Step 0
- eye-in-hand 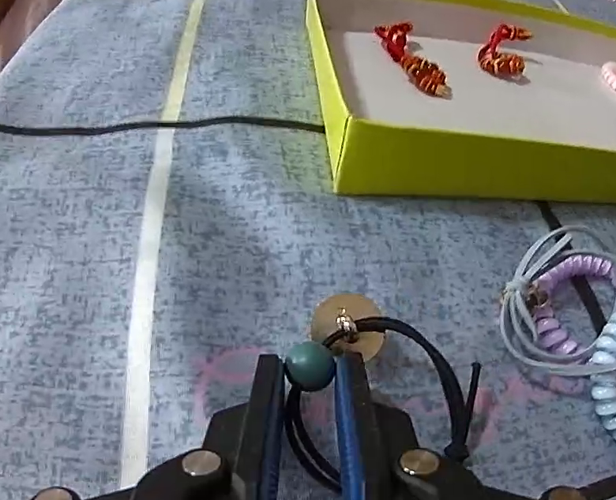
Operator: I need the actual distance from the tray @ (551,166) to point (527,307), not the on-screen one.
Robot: roughly 2.5 in
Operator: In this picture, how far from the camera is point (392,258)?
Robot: roughly 6.4 in
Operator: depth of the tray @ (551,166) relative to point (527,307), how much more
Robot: roughly 1.0 in
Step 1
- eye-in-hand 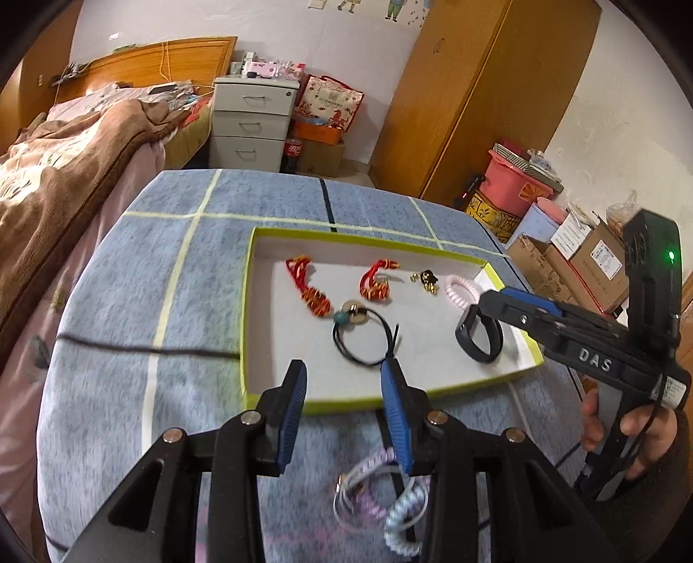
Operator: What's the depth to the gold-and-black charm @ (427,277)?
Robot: roughly 10.6 in
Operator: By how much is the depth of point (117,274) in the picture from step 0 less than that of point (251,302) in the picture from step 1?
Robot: 2.1 in
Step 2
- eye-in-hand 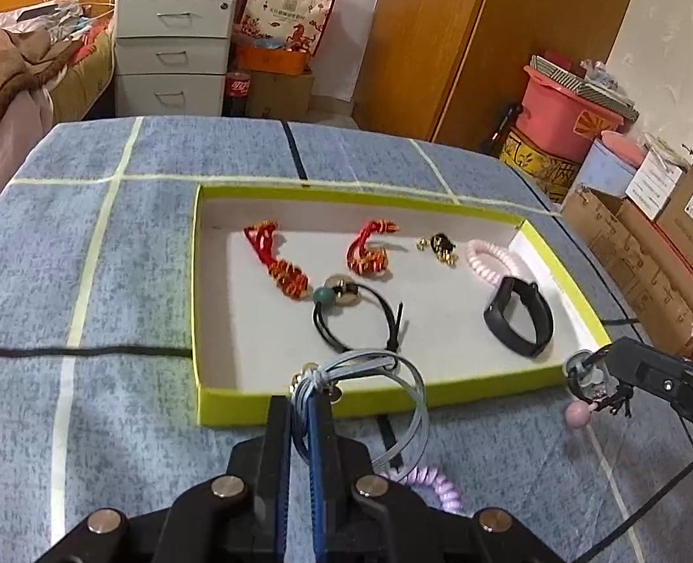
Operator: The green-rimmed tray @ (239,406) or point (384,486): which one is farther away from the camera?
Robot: the green-rimmed tray @ (239,406)
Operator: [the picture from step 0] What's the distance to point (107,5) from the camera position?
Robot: roughly 10.7 in
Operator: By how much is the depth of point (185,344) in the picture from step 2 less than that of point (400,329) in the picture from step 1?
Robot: 1.4 in
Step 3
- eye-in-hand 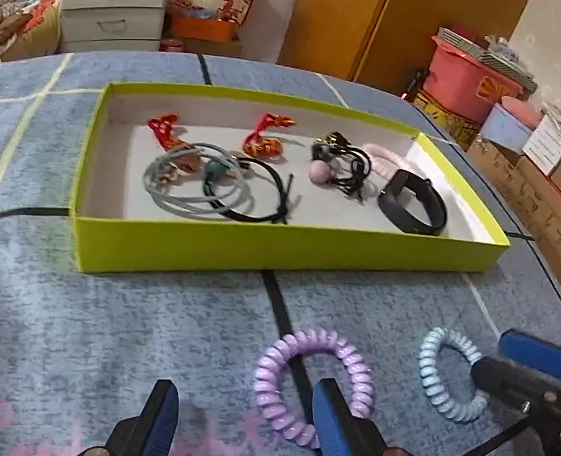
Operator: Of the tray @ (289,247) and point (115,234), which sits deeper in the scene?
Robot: the tray @ (289,247)
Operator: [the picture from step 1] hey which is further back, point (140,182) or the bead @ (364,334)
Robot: point (140,182)
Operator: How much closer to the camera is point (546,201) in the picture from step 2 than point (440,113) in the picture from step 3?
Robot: 22.4 in
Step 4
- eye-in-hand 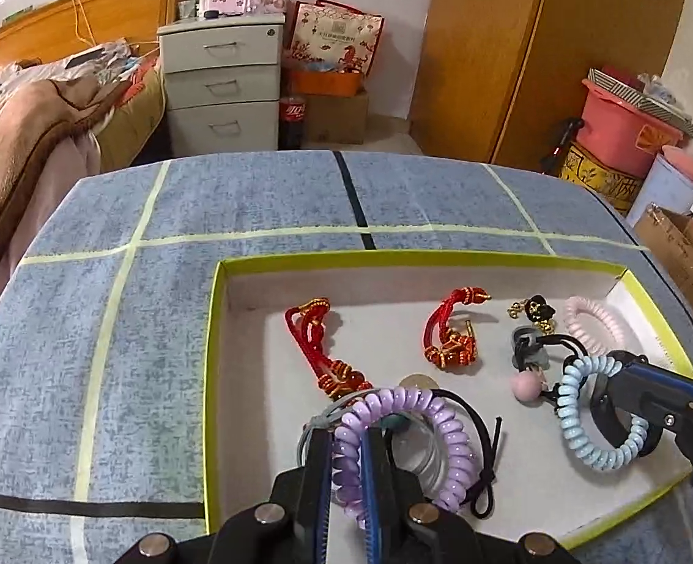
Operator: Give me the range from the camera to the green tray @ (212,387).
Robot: roughly 5.1 in
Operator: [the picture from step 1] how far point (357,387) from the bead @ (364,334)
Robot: roughly 1.9 in
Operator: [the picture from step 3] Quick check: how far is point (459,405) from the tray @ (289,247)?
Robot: roughly 4.8 in
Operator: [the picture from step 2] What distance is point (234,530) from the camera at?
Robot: roughly 2.4 in
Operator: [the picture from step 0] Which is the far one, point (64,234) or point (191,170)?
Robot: point (191,170)
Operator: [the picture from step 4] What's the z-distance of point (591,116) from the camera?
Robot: roughly 32.9 in
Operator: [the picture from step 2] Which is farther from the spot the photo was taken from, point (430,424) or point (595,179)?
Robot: point (595,179)
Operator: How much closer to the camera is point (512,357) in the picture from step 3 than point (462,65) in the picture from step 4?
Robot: 36.7 in
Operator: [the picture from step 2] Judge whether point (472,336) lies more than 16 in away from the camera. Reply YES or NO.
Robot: NO
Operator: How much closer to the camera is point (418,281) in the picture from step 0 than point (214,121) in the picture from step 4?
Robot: 38.9 in
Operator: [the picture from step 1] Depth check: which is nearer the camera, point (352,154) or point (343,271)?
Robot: point (343,271)
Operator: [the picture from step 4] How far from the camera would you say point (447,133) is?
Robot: roughly 51.0 in
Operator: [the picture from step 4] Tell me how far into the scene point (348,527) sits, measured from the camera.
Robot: roughly 4.7 in
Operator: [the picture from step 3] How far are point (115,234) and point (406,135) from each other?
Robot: roughly 11.1 in
